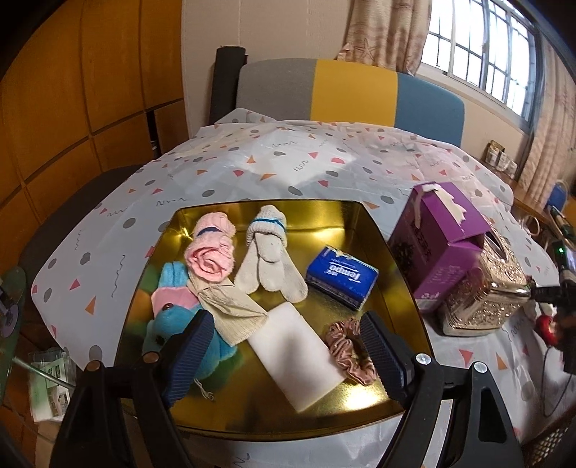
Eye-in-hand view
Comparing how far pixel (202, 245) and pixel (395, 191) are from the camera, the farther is pixel (395, 191).
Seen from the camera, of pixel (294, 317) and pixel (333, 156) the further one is pixel (333, 156).
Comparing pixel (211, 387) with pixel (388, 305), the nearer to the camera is pixel (211, 387).
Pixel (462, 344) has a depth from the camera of 0.198 m.
